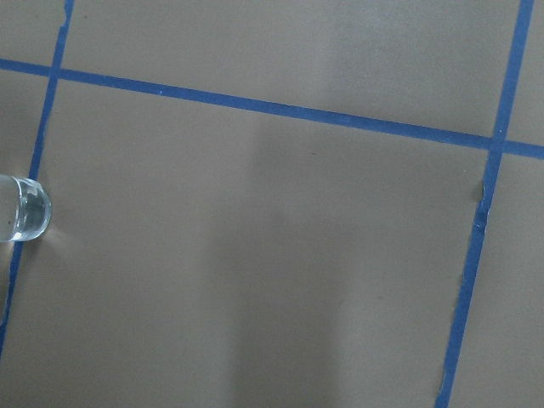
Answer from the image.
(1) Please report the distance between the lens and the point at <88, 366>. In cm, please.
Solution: 36.2
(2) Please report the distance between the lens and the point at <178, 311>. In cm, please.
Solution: 34.9
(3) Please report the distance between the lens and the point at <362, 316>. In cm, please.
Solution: 32.2
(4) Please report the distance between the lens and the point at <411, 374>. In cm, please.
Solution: 31.5
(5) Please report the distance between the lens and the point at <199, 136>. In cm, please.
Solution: 35.0
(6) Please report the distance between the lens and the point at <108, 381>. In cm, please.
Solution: 35.9
